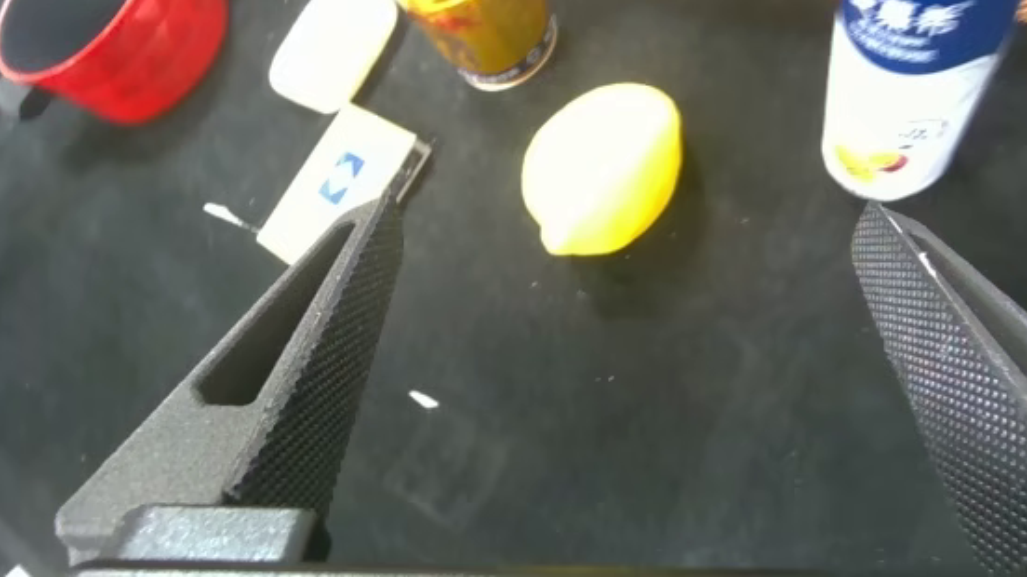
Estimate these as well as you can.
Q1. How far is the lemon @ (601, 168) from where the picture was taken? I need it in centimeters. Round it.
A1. Roughly 26 centimeters from the viewpoint.

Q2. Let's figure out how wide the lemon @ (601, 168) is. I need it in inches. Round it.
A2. Maybe 3 inches.

